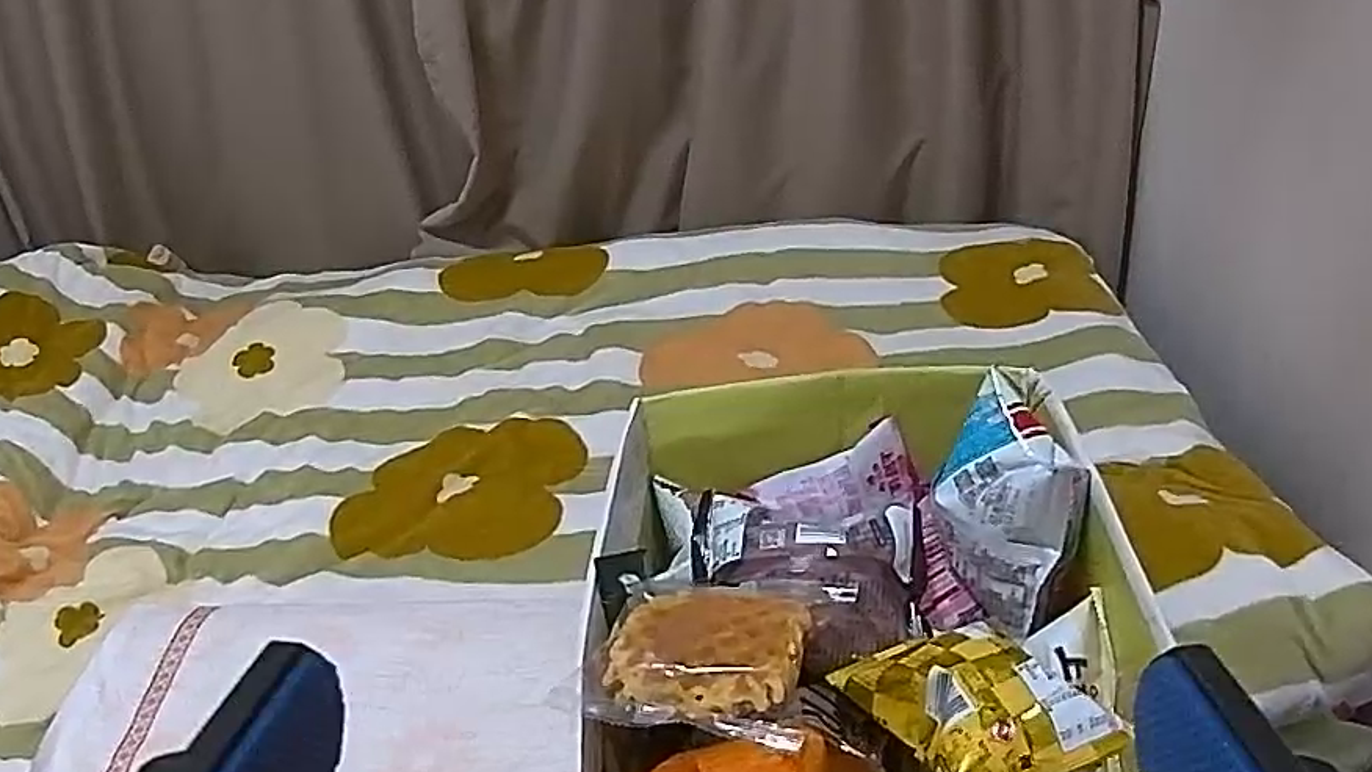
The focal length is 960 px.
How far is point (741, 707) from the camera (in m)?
0.360
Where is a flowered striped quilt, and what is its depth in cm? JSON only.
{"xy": [414, 440], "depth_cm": 111.7}
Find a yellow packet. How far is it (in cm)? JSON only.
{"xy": [981, 708], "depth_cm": 34.9}
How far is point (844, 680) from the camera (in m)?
0.417
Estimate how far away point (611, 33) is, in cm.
145.3
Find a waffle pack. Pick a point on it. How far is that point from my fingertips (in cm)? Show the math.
Where the fingertips would meet: pixel (740, 647), depth: about 12.9 cm
Waffle pack: pixel (708, 642), depth: about 38.6 cm
Ahead = object depth - fingertip depth = 38.6 - 12.9 = 25.7 cm
Right of the fingertips: about -1.1 cm
Down from the fingertips: about 7.0 cm
Total distance = sqrt(ahead^2 + right^2 + down^2) = sqrt(25.7^2 + (-1.1)^2 + 7.0^2) = 26.7 cm
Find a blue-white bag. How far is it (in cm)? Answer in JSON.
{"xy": [1001, 497], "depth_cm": 45.5}
